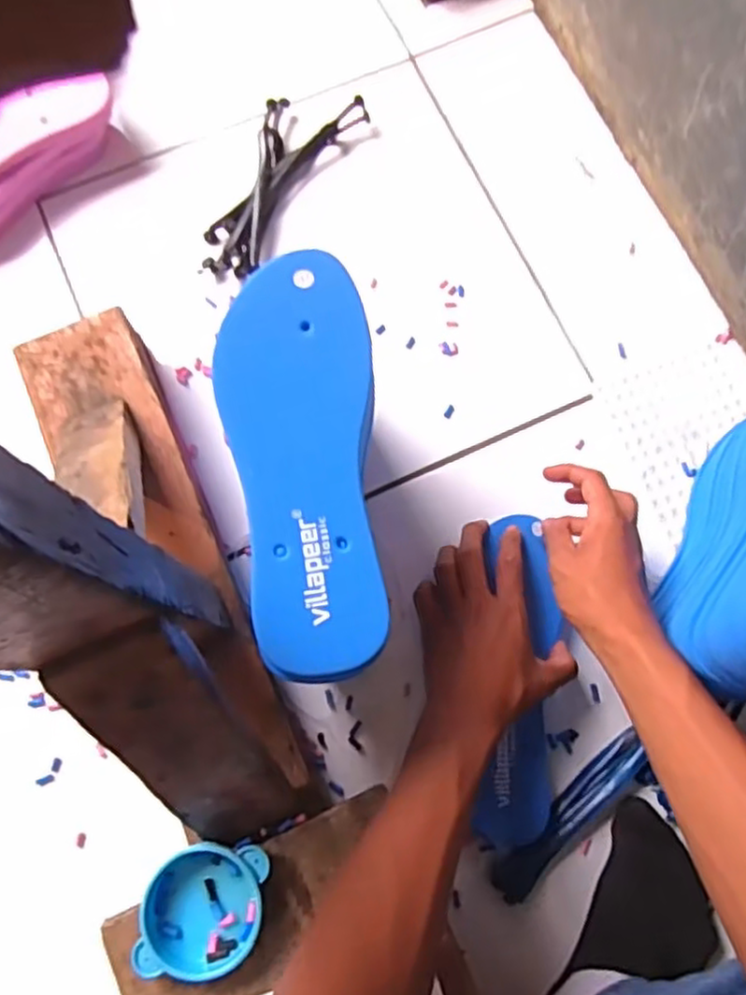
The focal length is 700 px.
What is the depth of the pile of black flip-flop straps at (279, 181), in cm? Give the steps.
Edge pixels: (359, 95), (216, 279)
Real span: about 22.2 cm
Apparent span = sqrt((359 - 216)^2 + (279 - 95)^2) = 233 px
Distance = focal length * real span / apparent span = 700 * 22.2 / 233 = 66.7 cm
